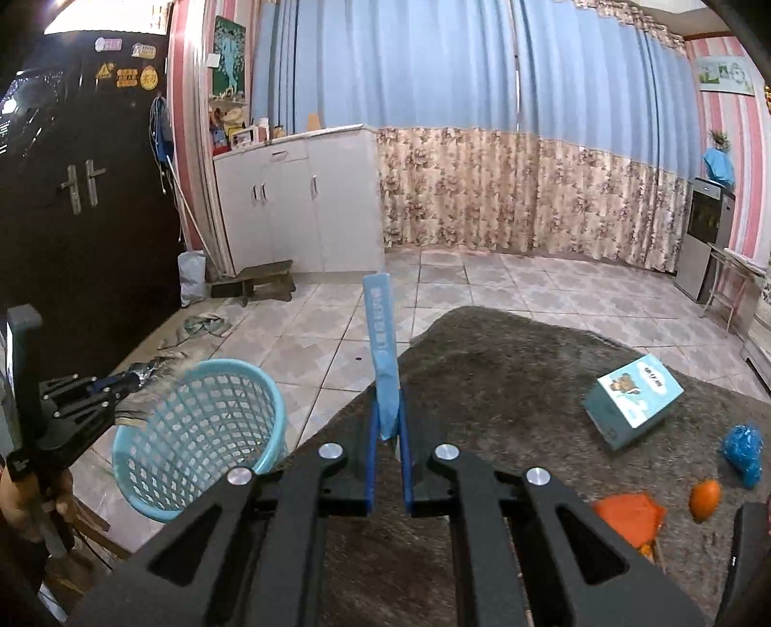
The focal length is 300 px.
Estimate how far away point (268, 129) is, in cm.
146.8
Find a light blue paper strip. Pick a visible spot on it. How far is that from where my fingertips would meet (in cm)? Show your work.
Where the fingertips would meet: at (388, 399), depth ≈ 12.9 cm
Light blue paper strip: at (378, 307), depth ≈ 11.1 cm
Forward = object depth − fingertip depth = 11.1 − 12.9 = -1.8 cm
Right of the fingertips ≈ -0.4 cm
Down from the fingertips ≈ -4.0 cm
Total distance = √(forward² + right² + down²) = √((-1.8)² + (-0.4)² + (-4.0)²) = 4.4 cm
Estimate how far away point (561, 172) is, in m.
1.74
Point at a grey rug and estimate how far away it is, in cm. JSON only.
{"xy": [507, 382], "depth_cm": 31.6}
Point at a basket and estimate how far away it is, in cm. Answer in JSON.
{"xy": [223, 416], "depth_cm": 41.1}
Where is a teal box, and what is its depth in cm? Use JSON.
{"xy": [627, 401], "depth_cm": 21.4}
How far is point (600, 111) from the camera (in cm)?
138.8
